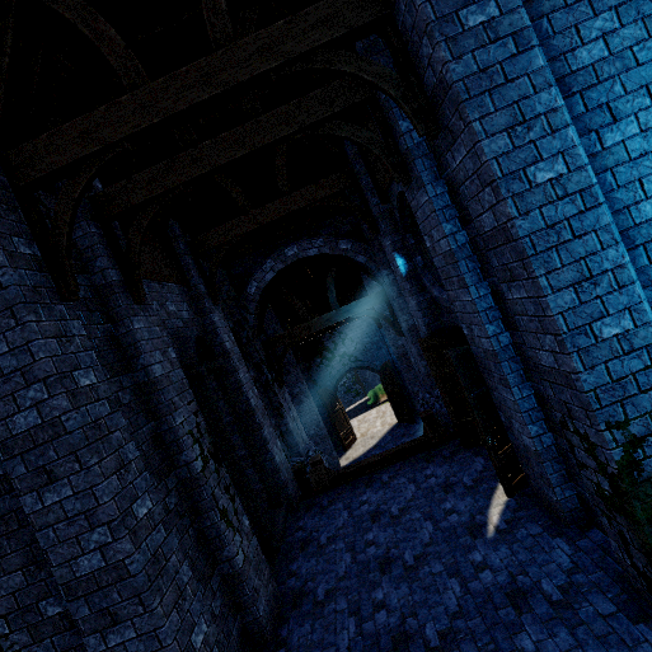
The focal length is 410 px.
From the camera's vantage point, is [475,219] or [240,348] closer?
[475,219]

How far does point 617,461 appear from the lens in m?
3.70

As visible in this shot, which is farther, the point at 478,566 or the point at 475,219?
the point at 478,566

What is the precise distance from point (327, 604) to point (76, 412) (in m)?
4.72

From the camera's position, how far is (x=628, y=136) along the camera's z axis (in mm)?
3859

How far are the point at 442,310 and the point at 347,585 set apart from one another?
5476 millimetres

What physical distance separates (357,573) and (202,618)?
288 centimetres

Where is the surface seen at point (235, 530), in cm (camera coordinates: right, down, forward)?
(-136, 308, 612)

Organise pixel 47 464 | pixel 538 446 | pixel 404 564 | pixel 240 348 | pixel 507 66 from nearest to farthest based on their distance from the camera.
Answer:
pixel 507 66 → pixel 47 464 → pixel 538 446 → pixel 404 564 → pixel 240 348

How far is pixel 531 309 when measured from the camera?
3.96 meters

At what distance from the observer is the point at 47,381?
378 cm

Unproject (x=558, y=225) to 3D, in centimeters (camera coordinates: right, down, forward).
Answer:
(204, -89, 362)

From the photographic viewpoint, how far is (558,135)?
11.8 feet

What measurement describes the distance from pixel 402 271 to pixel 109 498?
7.30 m

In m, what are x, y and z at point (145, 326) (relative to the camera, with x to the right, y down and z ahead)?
(-2.69, 0.00, 6.00)

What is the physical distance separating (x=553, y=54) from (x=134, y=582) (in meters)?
6.37

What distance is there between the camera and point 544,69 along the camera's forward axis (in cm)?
357

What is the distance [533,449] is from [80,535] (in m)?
5.51

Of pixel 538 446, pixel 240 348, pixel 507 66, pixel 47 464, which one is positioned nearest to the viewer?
pixel 507 66

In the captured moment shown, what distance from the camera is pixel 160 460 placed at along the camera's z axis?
548cm

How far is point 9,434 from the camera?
3.81 m

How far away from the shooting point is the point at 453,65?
358cm
